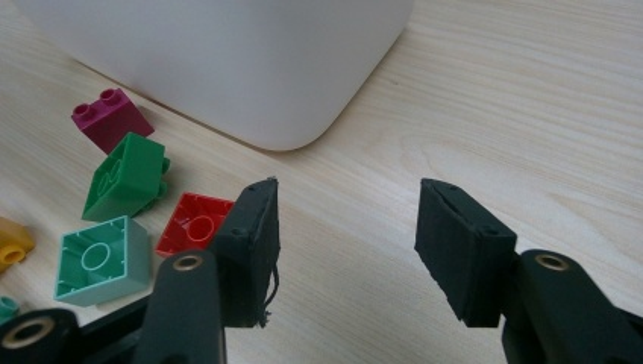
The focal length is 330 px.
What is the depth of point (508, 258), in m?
0.07
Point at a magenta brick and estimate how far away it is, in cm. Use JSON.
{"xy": [105, 119], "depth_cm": 18.8}
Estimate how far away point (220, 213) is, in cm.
16.2
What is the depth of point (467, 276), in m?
0.07
